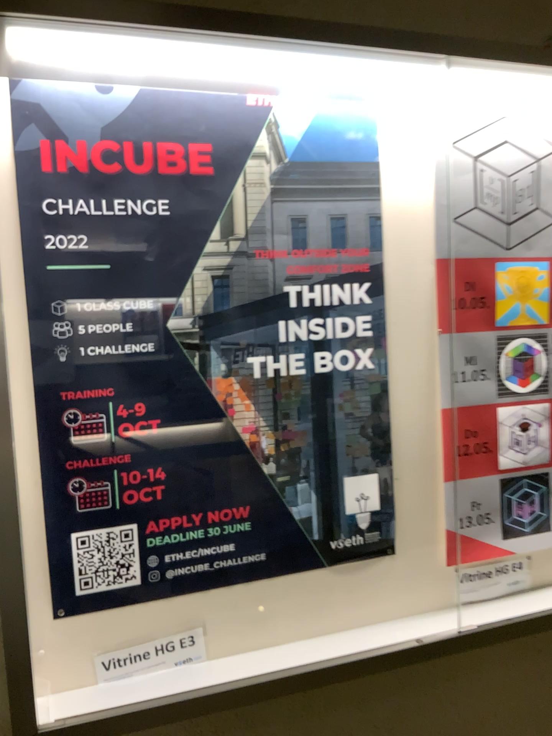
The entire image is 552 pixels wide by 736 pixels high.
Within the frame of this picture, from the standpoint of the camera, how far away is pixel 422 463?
5.31ft

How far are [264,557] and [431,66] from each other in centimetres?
121

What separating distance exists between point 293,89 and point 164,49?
320 millimetres

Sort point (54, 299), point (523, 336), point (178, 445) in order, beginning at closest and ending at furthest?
point (54, 299) < point (178, 445) < point (523, 336)

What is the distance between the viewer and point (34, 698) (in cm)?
129

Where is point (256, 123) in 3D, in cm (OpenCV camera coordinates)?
(-4, -54, 141)

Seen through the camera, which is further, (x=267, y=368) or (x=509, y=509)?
(x=509, y=509)

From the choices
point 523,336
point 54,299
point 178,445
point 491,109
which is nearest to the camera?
point 54,299

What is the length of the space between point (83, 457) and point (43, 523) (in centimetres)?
16

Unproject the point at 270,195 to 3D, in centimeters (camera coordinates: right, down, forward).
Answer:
(-1, -38, 144)

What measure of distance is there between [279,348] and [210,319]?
0.59 ft

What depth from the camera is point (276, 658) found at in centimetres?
144

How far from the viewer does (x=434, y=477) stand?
1626 millimetres

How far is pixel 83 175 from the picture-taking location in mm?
1313

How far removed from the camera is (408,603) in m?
1.63

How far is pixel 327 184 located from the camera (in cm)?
149

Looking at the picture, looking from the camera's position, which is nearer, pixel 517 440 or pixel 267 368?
pixel 267 368

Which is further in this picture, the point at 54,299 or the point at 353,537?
the point at 353,537

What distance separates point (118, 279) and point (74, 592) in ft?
2.28

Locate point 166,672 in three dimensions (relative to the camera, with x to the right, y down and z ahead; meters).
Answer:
(-0.25, 0.71, 1.41)

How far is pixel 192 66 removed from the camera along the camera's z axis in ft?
4.19

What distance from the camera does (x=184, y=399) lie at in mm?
1411

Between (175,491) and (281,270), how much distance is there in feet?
1.87
